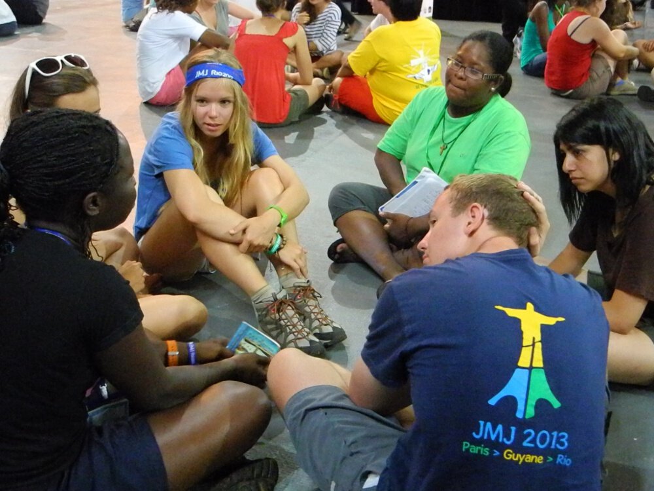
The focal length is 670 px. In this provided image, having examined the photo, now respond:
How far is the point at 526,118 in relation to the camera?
495cm

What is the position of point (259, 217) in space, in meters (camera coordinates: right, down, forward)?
(-0.24, -0.10, 2.37)

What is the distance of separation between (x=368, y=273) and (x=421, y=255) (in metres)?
0.28

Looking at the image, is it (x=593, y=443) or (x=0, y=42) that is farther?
(x=0, y=42)

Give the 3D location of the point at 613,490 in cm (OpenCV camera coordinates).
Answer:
(76, 65, 178)

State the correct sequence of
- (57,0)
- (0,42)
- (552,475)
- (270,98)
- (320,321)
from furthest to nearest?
(57,0), (0,42), (270,98), (320,321), (552,475)

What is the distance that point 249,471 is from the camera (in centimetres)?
165

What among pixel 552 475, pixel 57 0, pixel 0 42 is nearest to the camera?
pixel 552 475

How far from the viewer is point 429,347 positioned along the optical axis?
1.22 m

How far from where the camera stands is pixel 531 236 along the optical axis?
150 centimetres

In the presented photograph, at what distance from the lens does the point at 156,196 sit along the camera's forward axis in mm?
2473

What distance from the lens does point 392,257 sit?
2.73 meters

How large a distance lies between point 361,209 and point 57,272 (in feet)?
5.67

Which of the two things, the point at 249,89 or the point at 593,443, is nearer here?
the point at 593,443

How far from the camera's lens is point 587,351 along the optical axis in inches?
47.9

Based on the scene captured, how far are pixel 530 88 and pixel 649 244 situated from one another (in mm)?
4220

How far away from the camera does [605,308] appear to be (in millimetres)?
2047

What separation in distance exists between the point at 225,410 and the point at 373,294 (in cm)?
117

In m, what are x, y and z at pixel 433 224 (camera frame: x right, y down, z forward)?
(0.24, -0.05, 1.55)

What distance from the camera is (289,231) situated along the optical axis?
2488mm

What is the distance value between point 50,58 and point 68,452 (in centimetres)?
123

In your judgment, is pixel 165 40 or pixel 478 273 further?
pixel 165 40

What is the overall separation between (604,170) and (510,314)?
1.08 metres
